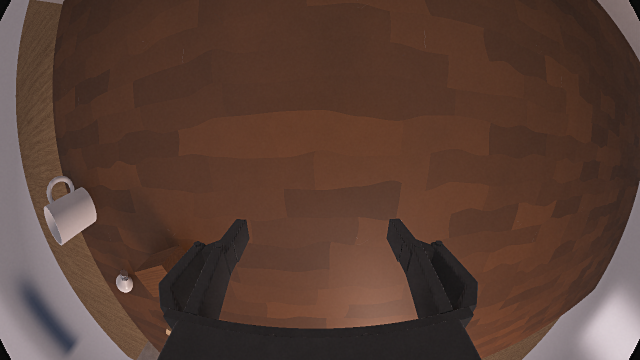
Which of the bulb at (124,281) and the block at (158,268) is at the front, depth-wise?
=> The block
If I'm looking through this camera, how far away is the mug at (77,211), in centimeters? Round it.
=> 21cm
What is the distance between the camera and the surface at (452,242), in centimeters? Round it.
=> 24cm
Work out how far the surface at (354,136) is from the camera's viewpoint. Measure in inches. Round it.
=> 8in
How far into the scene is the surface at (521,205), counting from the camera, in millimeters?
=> 221mm
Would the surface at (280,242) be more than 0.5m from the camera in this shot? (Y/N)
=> N
